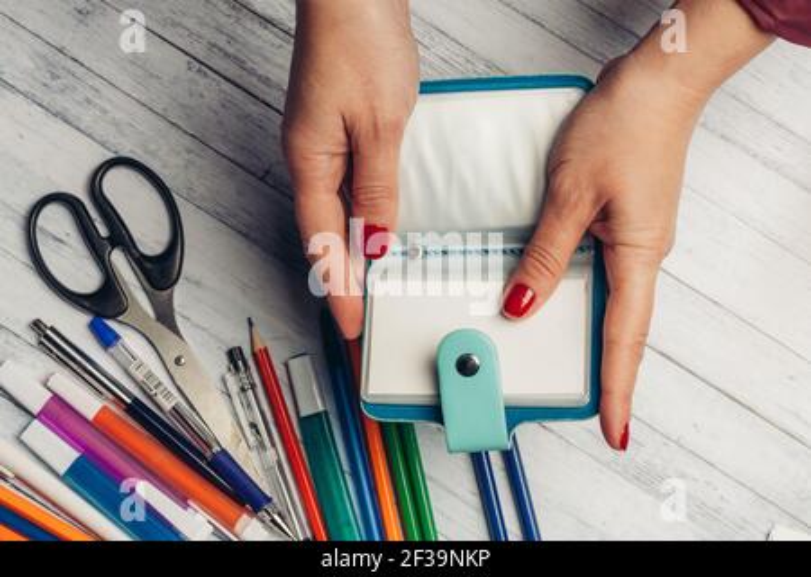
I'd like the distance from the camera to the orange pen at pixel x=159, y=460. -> about 69.4 centimeters
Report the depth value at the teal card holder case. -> about 63.6 centimeters
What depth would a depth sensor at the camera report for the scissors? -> about 70.6 centimeters
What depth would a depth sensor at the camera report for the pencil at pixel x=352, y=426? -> about 70.1 centimeters
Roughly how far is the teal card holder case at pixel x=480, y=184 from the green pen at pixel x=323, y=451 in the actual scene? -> about 15.1 centimeters
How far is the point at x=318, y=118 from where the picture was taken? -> about 62.9 centimeters
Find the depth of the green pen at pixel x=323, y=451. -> about 69.9 centimeters
